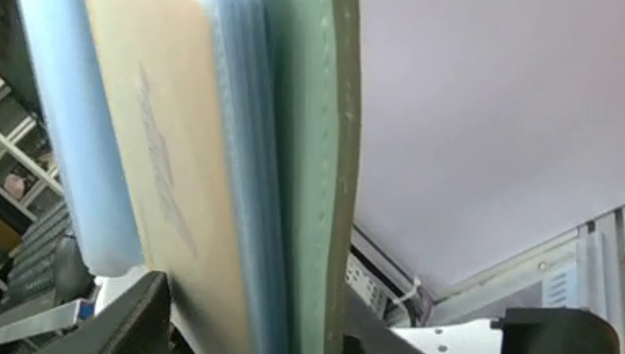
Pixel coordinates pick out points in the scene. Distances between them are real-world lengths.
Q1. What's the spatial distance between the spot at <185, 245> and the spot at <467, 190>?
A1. About 66.4 cm

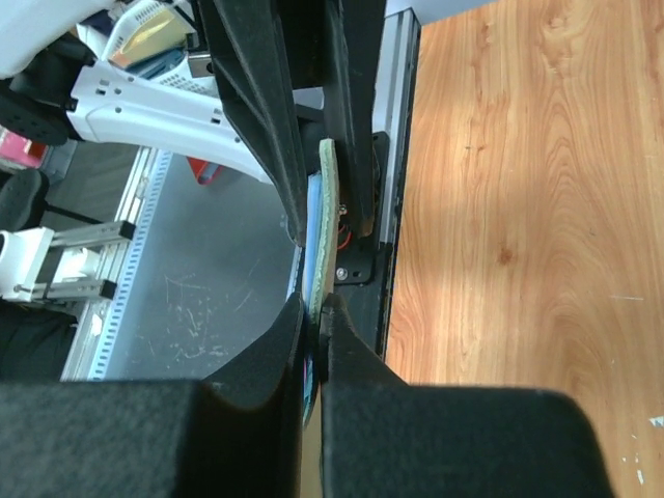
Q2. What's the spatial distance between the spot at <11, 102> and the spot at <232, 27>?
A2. About 35.1 cm

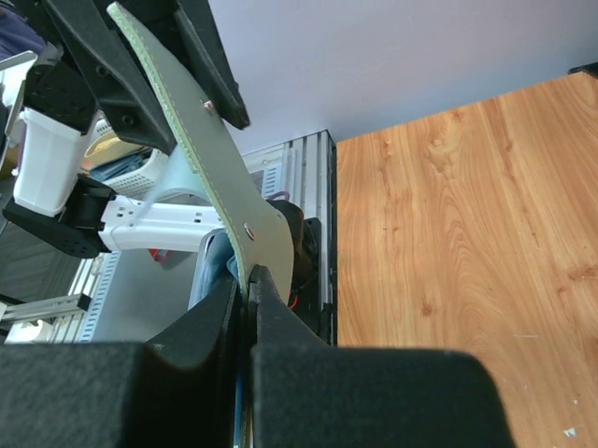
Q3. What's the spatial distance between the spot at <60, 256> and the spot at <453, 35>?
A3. About 252.6 cm

